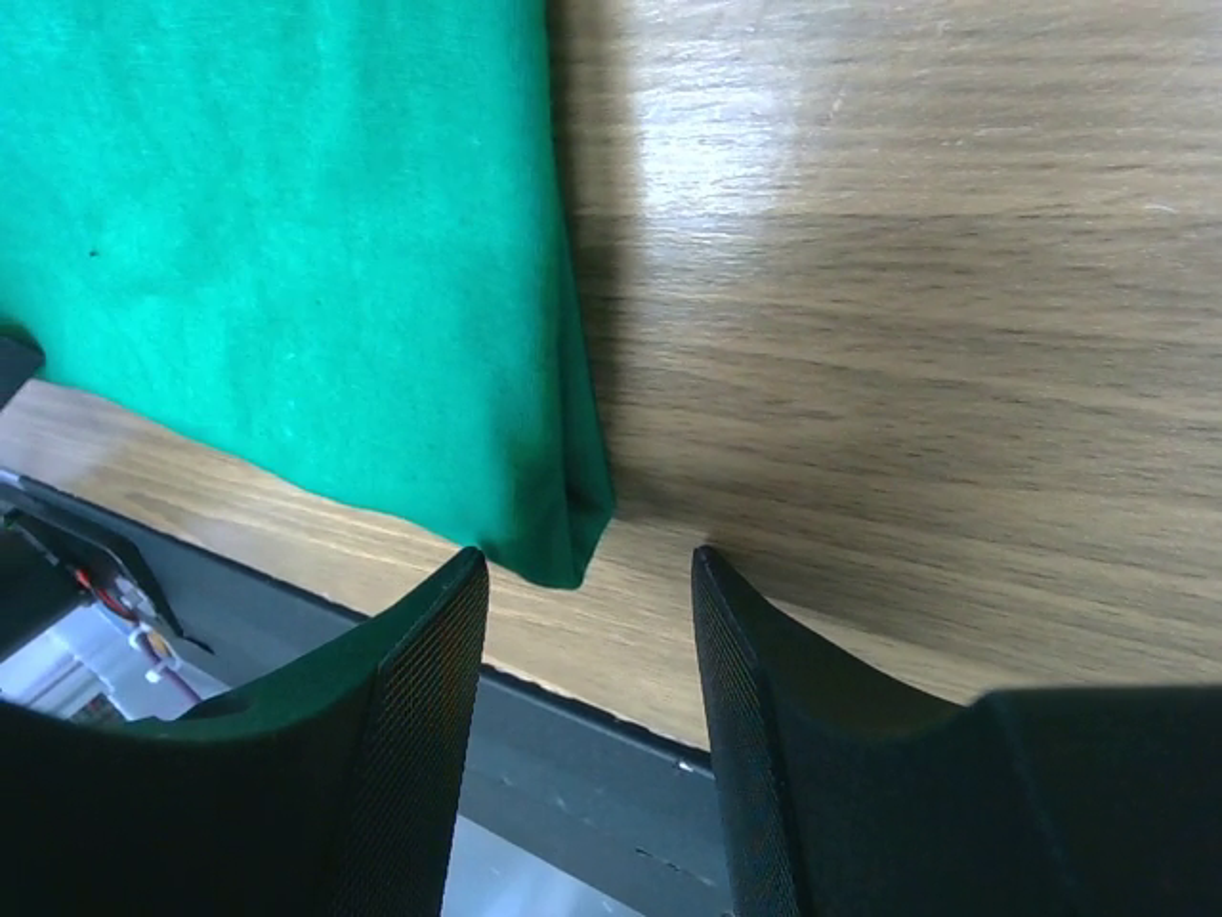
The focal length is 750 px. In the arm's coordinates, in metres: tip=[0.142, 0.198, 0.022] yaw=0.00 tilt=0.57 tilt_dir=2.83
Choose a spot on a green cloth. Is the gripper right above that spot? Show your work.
Green cloth: pixel (281, 220)
Where the gripper would land: (600, 544)
Gap right in the image ≈ -0.068 m
Gap up in the image ≈ 0.055 m
Image right, in the arm's axes = (cos(yaw), sin(yaw)) = (cos(0.00), sin(0.00)) = (1.000, 0.000)
Image up, in the arm's axes = (-sin(yaw), cos(yaw)) = (0.000, 1.000)
Move = gap right × image right + gap up × image up = -0.068 × (1.000, 0.000) + 0.055 × (0.000, 1.000) = (-0.068, 0.055) m
Goal = tip + move = (0.142, 0.198) + (-0.068, 0.055) = (0.074, 0.253) m
Distance to move = √((-0.068)² + 0.055²) = 0.087 m
Lined up (within 0.02 m)? 0.087 ≥ 0.02, so no
